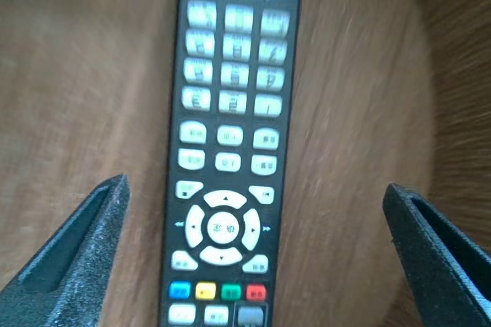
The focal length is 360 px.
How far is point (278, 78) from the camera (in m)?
0.15
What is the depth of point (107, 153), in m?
0.16
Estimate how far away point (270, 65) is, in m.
0.14
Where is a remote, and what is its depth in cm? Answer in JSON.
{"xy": [224, 219], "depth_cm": 14.6}
